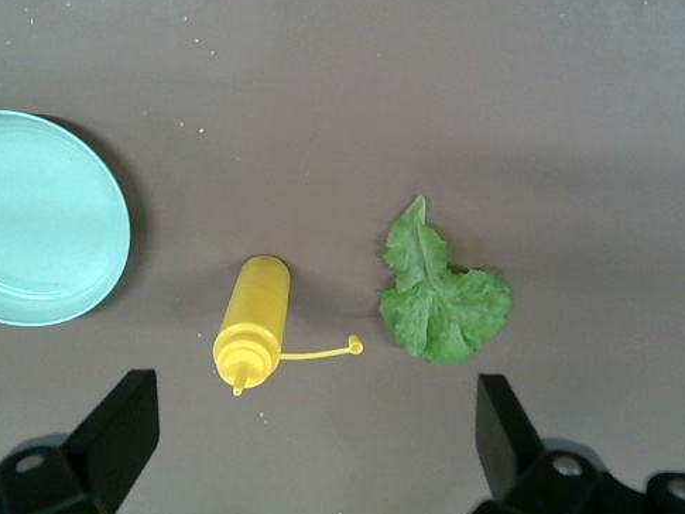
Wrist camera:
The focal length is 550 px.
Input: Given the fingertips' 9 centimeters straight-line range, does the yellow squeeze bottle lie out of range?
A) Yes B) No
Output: A)
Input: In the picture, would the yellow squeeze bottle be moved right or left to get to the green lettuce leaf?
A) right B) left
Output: A)
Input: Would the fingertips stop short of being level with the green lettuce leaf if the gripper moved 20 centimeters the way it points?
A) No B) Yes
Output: B)
